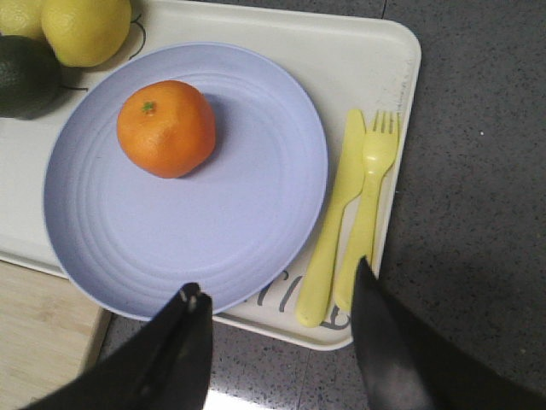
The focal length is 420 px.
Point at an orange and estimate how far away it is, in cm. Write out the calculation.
Position in the image: (165, 121)
Edges: (128, 157), (206, 100)
Size in the image = √((206 − 128)² + (157 − 100)²) = 97 px
Real size ≈ 7.0 cm
Distance = focal length × real size / size in the image = 420 × 7.0 / 97 = 30.3 cm
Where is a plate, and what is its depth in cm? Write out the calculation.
Position in the image: (133, 234)
Edges: (44, 192), (326, 167)
Size in the image = √((326 − 44)² + (192 − 167)²) = 283 px
Real size ≈ 21.9 cm
Distance = focal length × real size / size in the image = 420 × 21.9 / 283 = 32.5 cm
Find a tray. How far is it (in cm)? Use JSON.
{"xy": [351, 61], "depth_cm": 35.2}
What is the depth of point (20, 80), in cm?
34.2
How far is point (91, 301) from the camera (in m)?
0.317
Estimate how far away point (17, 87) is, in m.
0.344
